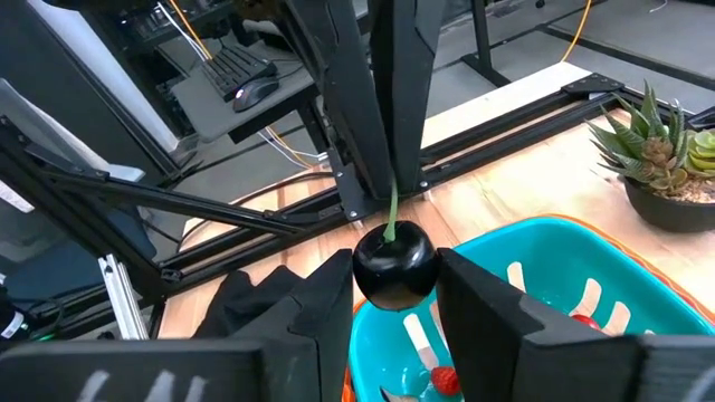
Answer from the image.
Query: Find the depth of the surface at (349,66).
A: 0.03 meters
B: 0.05 meters
C: 0.10 meters
Result: C: 0.10 meters
Query: Distance from the surface at (362,142) to the surface at (445,354)?
A: 0.43 meters
B: 0.65 meters
C: 0.97 meters
D: 0.29 meters
Result: D: 0.29 meters
Query: How much distance separates the camera from the surface at (122,97)?
A: 1.38 meters
B: 0.72 meters
C: 0.37 meters
D: 2.65 meters
Result: D: 2.65 meters
Query: Straight-line distance, the surface at (60,141) to the surface at (122,97)?
A: 0.75 meters
B: 1.65 meters
C: 0.34 meters
Result: B: 1.65 meters
Query: Going by depth from the camera, is the surface at (362,142) the nearer one relative to the surface at (286,266)?
A: No
B: Yes
Result: B: Yes
Query: Depth-wise, which is further back, the surface at (455,125) or the surface at (445,354)?
A: the surface at (455,125)
B: the surface at (445,354)
Result: A: the surface at (455,125)
